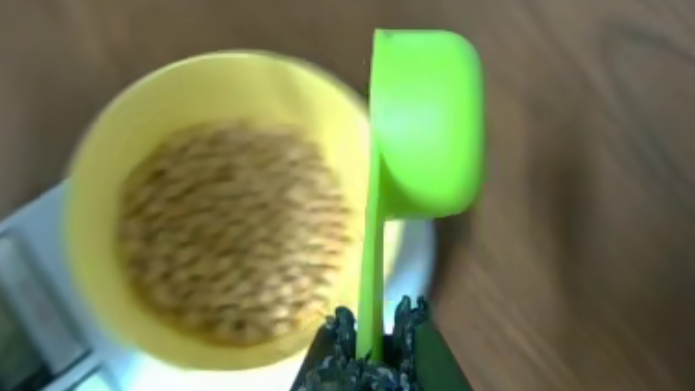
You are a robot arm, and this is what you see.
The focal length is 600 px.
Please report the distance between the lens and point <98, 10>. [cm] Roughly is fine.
around 33 cm

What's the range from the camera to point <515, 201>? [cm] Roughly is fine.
around 31 cm

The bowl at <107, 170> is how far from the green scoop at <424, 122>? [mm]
around 160 mm

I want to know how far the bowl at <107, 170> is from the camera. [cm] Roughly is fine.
around 23 cm

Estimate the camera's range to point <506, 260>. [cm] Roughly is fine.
around 30 cm

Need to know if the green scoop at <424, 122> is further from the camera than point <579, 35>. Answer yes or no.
no

